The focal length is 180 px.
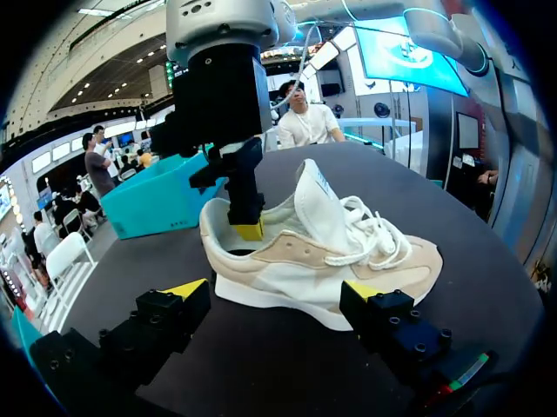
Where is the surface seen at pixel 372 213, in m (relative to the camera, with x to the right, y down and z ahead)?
(0.188, 0.001, 0.328)

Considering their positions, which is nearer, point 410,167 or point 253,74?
point 253,74

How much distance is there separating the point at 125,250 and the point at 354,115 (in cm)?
543.0

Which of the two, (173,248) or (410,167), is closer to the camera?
(173,248)

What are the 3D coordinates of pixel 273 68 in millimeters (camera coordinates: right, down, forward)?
(-103, -5511, 5414)

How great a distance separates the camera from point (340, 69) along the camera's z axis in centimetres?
409.3

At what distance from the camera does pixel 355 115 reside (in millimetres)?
4214

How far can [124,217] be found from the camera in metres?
0.368

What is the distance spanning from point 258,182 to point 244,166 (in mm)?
411

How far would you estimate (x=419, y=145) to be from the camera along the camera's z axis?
1.421 metres

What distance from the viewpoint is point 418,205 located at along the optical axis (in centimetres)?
31.6

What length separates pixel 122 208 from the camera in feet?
1.157

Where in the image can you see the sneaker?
(322, 261)

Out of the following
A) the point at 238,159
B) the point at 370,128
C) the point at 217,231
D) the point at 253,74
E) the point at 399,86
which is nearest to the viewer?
the point at 253,74

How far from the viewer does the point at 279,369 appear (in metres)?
0.131

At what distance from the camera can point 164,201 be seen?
0.357 metres

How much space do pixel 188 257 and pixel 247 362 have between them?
8.76 inches

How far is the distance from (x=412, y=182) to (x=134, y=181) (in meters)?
0.880
